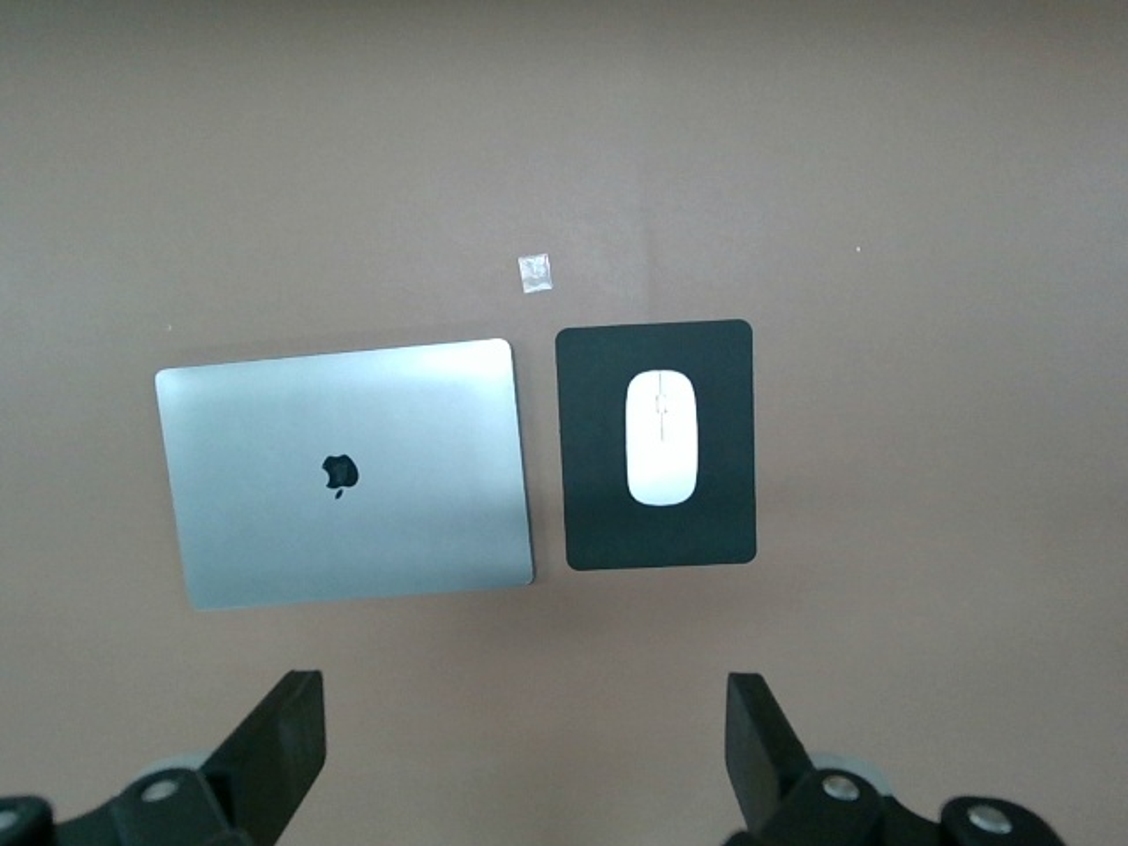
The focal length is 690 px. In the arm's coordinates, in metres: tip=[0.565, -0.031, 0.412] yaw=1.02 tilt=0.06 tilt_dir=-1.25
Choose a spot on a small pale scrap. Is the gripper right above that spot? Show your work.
Small pale scrap: at (534, 265)
Spot straight below the gripper: (576, 438)
Error right in the picture ≈ -0.032 m
Error up in the picture ≈ 0.144 m
Picture right, in the arm's axes = (cos(yaw), sin(yaw)) = (cos(1.02), sin(1.02)) = (0.523, 0.852)
Picture up, in the arm's axes = (-sin(yaw), cos(yaw)) = (-0.852, 0.523)
Move = error right × picture right + error up × picture up = -0.032 × (0.523, 0.852) + 0.144 × (-0.852, 0.523) = (-0.139, 0.048) m
New position = tip + move = (0.565, -0.031) + (-0.139, 0.048) = (0.426, 0.017) m
Length of the move = √((-0.139)² + 0.048²) = 0.147 m
Lined up (within 0.02 m)? 0.147 ≥ 0.02, so no
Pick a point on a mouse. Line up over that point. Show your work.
Mouse: at (660, 395)
Spot straight below the gripper: (576, 438)
Error right in the picture ≈ 0.070 m
Error up in the picture ≈ 0.036 m
Picture right, in the arm's axes = (cos(yaw), sin(yaw)) = (cos(1.02), sin(1.02)) = (0.523, 0.852)
Picture up, in the arm's axes = (-sin(yaw), cos(yaw)) = (-0.852, 0.523)
Move = error right × picture right + error up × picture up = 0.070 × (0.523, 0.852) + 0.036 × (-0.852, 0.523) = (0.006, 0.078) m
New position = tip + move = (0.565, -0.031) + (0.006, 0.078) = (0.571, 0.047) m
Length of the move = √(0.006² + 0.078²) = 0.078 m
Already lined up (within 0.02 m)? 0.078 ≥ 0.02, so no
